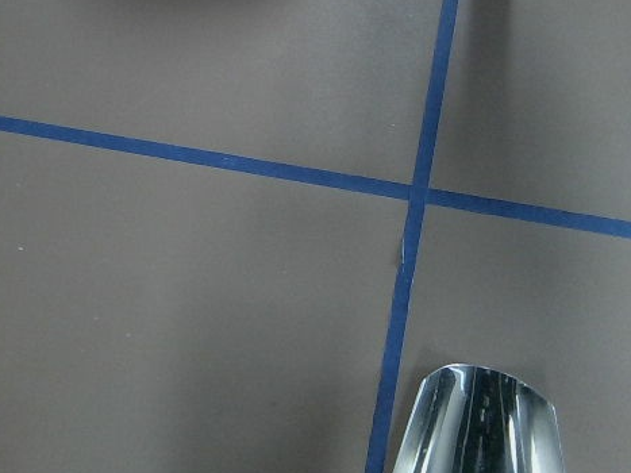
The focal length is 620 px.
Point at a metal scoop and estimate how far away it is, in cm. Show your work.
Position in the image: (480, 447)
Opposite edges: (403, 438), (558, 438)
Size in the image = 558 - 403 = 155 px
Actual size: about 8.3 cm
Depth = focal length * actual size / size in the image = 620 * 8.3 / 155 = 33.2 cm
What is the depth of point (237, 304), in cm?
38.3
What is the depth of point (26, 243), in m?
0.404
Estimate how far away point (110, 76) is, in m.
0.425
